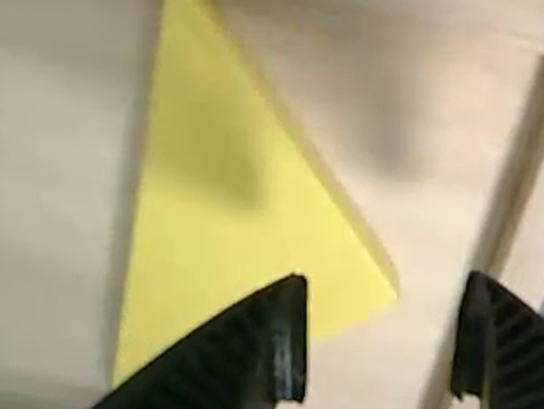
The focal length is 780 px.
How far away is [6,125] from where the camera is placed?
0.467 ft

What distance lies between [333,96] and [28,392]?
91 mm

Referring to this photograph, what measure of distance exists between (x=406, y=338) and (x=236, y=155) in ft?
0.17

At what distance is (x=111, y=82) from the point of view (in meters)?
0.14

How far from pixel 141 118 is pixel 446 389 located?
0.08 meters

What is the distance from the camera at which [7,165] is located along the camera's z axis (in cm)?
14.6

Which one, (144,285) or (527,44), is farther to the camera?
(144,285)

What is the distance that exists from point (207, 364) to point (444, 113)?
59 mm

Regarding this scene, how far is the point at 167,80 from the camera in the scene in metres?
0.13

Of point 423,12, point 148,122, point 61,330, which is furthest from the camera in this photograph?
point 61,330

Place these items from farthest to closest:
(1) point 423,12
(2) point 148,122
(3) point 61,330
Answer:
1. (3) point 61,330
2. (2) point 148,122
3. (1) point 423,12

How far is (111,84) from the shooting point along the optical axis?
136 mm

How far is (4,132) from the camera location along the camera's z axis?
5.63 inches

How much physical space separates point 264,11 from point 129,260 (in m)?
0.05

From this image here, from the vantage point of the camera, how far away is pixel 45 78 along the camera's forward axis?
13.7 cm

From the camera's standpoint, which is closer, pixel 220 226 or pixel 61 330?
pixel 220 226

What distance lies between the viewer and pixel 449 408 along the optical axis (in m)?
0.15

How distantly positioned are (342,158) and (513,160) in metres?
0.03

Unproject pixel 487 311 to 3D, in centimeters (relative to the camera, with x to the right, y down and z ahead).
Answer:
(3.0, 1.5, 10.8)

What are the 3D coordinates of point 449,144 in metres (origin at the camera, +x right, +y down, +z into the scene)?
(0.031, -0.010, 0.133)

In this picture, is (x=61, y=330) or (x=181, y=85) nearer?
(x=181, y=85)

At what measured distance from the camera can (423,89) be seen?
0.425 feet

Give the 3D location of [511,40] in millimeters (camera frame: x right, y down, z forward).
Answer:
(37, -26, 118)
